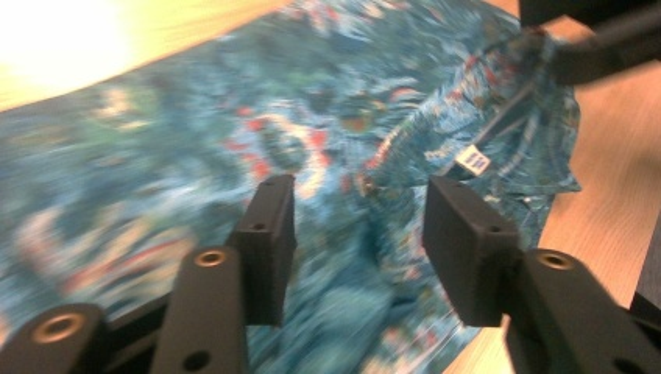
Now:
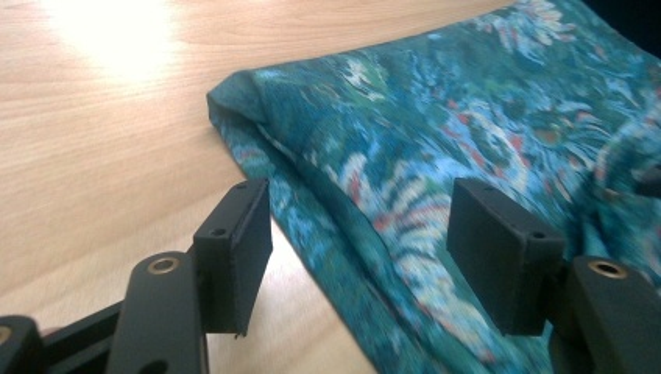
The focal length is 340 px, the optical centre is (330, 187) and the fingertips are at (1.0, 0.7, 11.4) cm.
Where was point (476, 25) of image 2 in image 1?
[280, 14]
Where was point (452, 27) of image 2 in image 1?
[251, 22]
